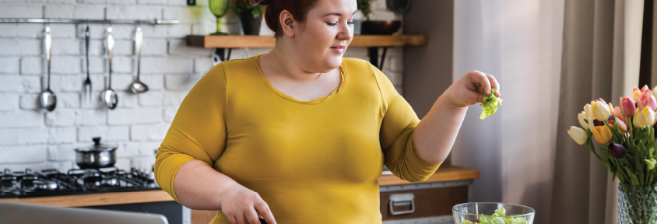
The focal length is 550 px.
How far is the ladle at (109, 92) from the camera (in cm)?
244.1
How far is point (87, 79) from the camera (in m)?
2.44
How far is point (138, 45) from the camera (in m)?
2.46
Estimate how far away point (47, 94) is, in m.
2.36
